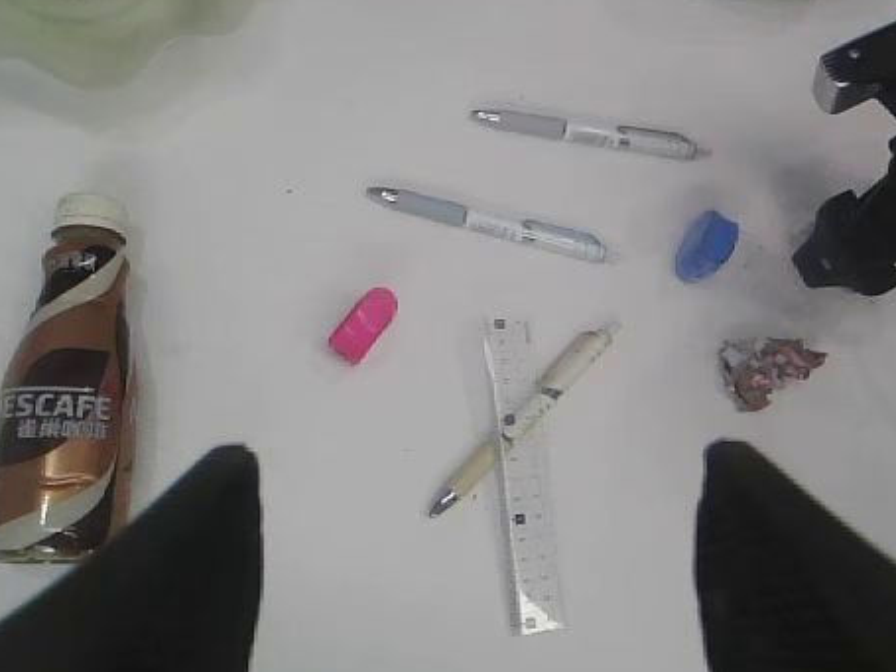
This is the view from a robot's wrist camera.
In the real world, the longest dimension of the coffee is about 6 inches.
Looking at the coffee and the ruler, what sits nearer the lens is the coffee.
